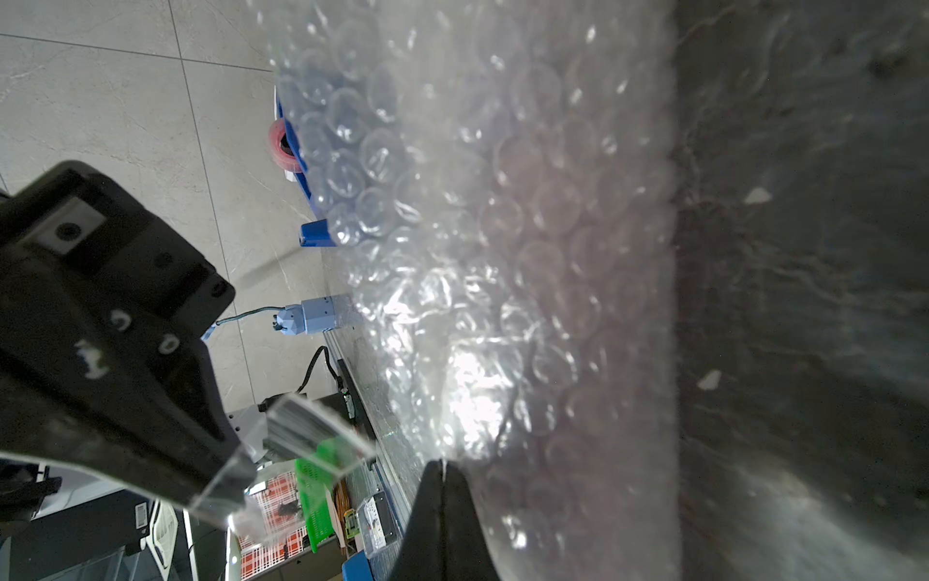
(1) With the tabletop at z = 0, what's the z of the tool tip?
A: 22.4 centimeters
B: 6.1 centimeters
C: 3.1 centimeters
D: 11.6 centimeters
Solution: B: 6.1 centimeters
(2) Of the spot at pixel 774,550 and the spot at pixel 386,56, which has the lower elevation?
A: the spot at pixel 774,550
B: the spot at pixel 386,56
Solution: A: the spot at pixel 774,550
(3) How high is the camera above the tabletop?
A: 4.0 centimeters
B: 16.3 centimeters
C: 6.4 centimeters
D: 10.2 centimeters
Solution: D: 10.2 centimeters
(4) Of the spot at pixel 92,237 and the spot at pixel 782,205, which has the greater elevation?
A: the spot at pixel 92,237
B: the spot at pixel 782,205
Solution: A: the spot at pixel 92,237
